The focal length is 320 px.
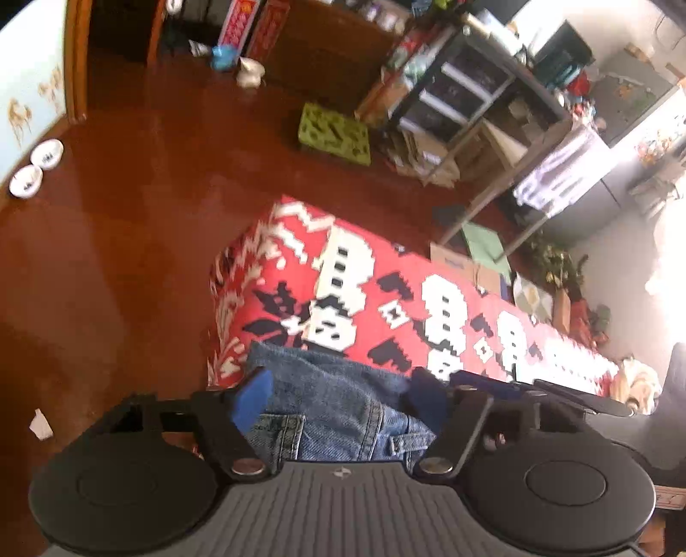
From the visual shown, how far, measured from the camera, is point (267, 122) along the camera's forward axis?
3.533 feet

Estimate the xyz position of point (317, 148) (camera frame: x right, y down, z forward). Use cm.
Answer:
(-9.4, -54.7, 106.8)

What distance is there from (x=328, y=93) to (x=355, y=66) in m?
0.20

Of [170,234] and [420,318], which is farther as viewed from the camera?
[170,234]

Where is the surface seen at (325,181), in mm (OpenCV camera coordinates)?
(-63, -413, 1069)

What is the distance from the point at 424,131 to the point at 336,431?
169.6cm

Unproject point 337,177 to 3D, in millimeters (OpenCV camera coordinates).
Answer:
(-21, -445, 1109)

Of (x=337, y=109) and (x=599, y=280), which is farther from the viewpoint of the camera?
(x=599, y=280)

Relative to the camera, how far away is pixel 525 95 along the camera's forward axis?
116.9cm

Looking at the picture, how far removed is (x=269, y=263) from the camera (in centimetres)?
26.0

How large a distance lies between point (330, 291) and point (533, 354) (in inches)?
12.57

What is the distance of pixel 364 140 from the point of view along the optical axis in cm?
123.0

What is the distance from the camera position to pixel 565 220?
1584 mm

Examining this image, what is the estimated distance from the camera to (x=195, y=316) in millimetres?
678

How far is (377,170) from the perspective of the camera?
124.5cm

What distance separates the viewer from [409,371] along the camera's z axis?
284mm

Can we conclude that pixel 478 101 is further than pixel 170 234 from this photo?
Yes

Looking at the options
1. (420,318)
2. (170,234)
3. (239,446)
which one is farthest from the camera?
(170,234)

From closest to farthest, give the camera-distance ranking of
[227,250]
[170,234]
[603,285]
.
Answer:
1. [227,250]
2. [170,234]
3. [603,285]

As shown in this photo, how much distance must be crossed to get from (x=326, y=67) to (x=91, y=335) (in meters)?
1.39

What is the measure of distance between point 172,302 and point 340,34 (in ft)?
4.16

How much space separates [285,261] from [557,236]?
6.734ft

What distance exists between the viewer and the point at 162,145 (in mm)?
817
